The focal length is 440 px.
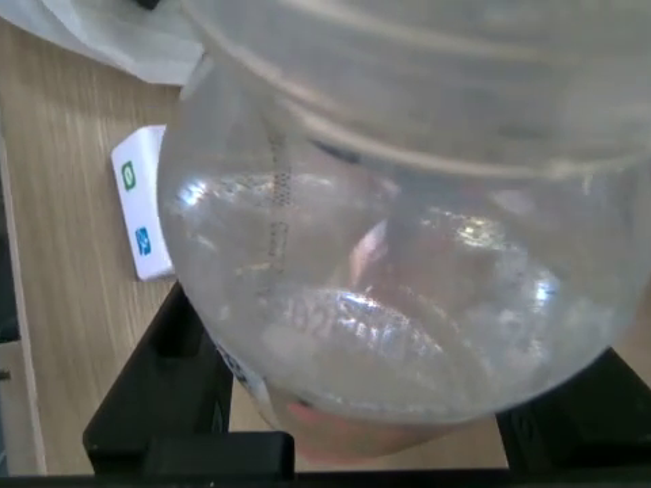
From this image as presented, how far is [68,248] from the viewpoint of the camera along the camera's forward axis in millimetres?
276

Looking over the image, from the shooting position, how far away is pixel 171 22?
320 mm

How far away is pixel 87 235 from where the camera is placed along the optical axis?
0.29m

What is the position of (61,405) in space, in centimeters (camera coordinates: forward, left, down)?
(25.7, 15.8, 9.7)

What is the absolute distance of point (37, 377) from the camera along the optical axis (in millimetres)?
251

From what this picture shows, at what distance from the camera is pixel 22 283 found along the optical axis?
256mm

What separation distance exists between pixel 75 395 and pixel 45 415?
0.061 ft

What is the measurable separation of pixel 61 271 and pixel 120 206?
0.06 m

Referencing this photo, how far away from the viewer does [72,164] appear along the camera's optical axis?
28.7 cm

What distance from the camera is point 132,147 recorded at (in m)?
0.28

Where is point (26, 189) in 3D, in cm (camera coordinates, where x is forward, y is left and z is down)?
(26.6, 18.7, -3.4)

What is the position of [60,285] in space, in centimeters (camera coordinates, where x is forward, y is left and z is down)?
(26.9, 16.7, 2.6)

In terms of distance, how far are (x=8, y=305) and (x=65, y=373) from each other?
26.24 inches

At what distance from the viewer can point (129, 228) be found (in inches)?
11.64

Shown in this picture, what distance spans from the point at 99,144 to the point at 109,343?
0.14 meters

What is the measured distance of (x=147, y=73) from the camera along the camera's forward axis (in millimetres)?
299
